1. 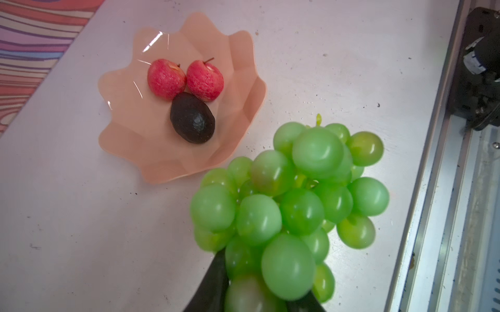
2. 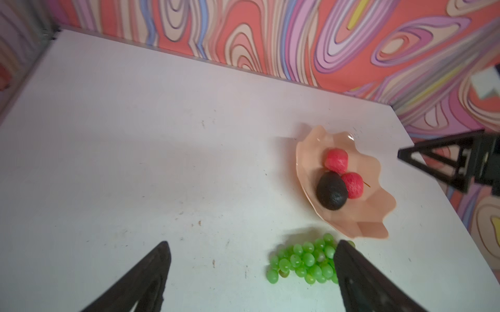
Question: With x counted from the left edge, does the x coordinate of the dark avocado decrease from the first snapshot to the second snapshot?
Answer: no

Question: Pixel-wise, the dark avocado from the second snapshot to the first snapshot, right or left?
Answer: left

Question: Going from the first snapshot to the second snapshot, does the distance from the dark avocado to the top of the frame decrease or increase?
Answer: increase

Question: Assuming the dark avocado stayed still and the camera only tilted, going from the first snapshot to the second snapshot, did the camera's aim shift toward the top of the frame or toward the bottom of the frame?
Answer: toward the top of the frame

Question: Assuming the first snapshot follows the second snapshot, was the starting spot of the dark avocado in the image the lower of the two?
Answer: yes

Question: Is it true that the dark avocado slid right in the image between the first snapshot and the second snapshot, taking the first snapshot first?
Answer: yes

